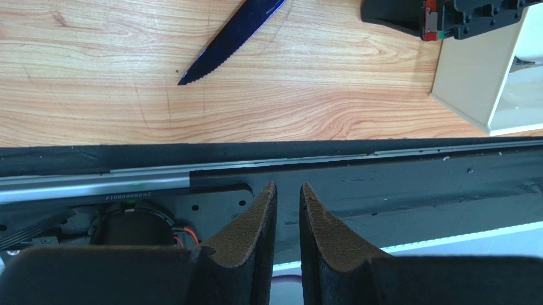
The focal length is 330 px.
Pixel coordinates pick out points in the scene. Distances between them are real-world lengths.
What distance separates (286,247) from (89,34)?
0.833ft

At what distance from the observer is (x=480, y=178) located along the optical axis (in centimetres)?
36.0

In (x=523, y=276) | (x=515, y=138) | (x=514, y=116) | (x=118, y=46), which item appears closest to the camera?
(x=523, y=276)

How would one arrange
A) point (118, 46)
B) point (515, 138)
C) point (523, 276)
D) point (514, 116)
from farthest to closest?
point (515, 138) → point (514, 116) → point (118, 46) → point (523, 276)

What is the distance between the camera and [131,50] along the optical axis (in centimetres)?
22.3

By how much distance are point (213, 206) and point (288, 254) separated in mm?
108

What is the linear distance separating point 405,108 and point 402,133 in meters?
0.026

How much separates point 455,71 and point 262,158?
0.179m

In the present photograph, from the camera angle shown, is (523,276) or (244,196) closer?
(523,276)

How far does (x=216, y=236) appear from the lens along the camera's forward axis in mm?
86

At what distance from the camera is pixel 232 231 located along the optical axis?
8.9 cm

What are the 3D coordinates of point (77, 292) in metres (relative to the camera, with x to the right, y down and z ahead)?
(-0.018, 0.013, 0.032)

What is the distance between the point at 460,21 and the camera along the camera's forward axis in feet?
0.489

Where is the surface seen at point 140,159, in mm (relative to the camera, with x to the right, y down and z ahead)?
(-105, 5, 270)

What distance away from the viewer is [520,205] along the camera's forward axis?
1.312ft

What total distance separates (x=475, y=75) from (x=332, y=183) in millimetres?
153

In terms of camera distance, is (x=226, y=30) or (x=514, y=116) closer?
(x=226, y=30)

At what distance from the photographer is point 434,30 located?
0.506 ft

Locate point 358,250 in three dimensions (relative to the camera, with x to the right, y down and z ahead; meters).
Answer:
(0.020, 0.022, 0.073)

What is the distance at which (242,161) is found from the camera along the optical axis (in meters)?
0.293

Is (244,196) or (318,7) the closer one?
(318,7)

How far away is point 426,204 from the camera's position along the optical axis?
35.9 centimetres

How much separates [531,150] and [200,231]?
37.4 centimetres
